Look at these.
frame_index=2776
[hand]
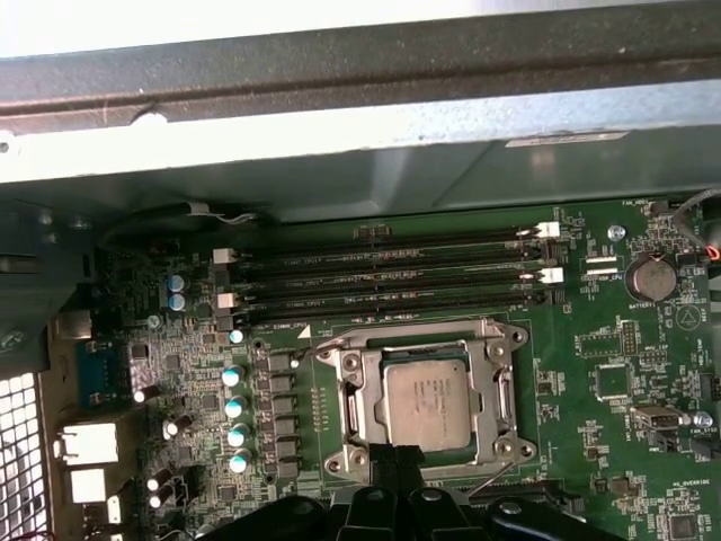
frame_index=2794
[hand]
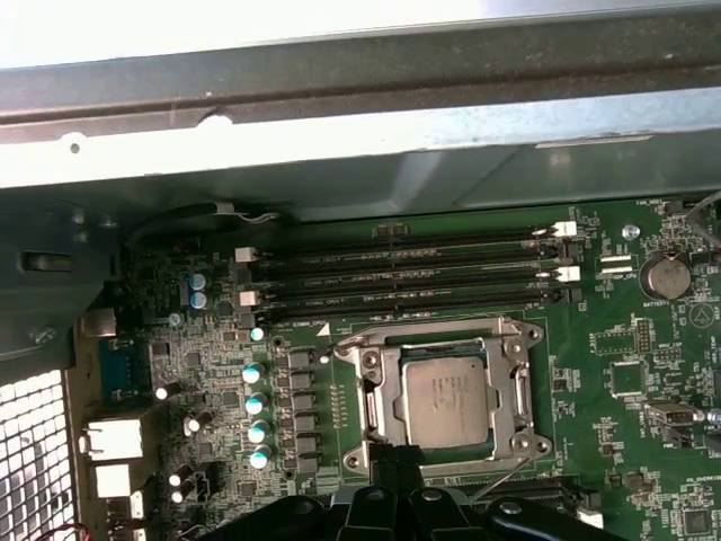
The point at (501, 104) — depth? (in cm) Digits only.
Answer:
7.1
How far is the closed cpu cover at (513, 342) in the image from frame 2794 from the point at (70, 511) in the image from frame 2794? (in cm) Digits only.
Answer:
20.7
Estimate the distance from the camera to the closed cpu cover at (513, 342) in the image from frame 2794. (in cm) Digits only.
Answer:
21.2
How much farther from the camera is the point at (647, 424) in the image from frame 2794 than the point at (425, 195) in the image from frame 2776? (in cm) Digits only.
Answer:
4.9
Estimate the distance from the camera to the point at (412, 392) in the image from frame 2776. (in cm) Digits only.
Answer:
20.9
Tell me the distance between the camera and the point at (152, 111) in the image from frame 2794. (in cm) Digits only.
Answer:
7.1
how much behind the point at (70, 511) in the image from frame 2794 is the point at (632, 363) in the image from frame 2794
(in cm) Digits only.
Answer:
3.6
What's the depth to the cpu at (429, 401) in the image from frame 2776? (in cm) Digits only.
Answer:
20.9
